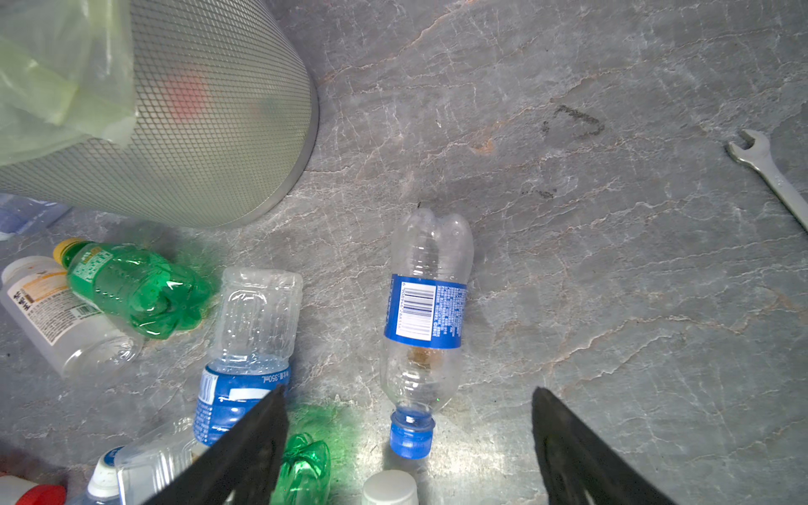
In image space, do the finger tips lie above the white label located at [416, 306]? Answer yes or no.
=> No
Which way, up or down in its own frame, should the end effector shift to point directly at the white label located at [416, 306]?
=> Down
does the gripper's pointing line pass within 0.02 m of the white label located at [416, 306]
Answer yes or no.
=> No
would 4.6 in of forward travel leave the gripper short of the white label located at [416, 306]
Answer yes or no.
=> No
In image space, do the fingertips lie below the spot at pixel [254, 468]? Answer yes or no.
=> No
